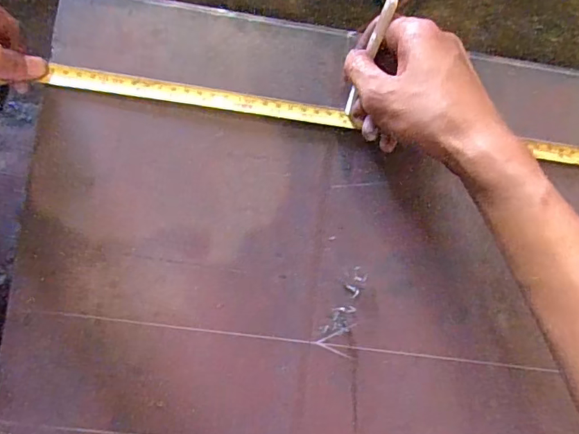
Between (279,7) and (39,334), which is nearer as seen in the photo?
(39,334)

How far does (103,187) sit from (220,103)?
0.107 metres

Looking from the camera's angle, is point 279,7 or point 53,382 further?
point 279,7

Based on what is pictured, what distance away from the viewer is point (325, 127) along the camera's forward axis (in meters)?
0.373

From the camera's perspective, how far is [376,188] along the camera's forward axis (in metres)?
0.371

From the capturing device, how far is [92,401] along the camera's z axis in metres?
0.343

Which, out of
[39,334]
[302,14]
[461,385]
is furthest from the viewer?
[302,14]

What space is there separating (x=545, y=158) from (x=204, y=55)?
28.0cm

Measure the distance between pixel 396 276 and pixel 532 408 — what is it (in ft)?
0.466

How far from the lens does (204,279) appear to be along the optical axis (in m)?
0.359

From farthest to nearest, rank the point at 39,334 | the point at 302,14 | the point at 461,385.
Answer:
the point at 302,14, the point at 461,385, the point at 39,334

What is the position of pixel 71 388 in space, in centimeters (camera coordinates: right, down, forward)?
(-15.4, 12.1, 34.0)

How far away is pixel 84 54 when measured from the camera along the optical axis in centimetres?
36.3

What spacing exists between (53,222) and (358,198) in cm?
22.5

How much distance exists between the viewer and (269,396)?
35.8 centimetres

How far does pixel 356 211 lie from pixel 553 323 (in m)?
0.158

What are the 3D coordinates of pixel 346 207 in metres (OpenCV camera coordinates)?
(0.043, -0.007, 0.370)

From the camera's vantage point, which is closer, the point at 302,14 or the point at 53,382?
the point at 53,382

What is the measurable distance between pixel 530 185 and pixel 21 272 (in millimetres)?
334

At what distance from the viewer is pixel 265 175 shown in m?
0.366

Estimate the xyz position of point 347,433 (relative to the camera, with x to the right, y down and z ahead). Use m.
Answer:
(0.043, 0.161, 0.360)

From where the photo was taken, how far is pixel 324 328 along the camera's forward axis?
14.24 inches

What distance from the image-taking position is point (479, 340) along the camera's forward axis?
0.370 metres
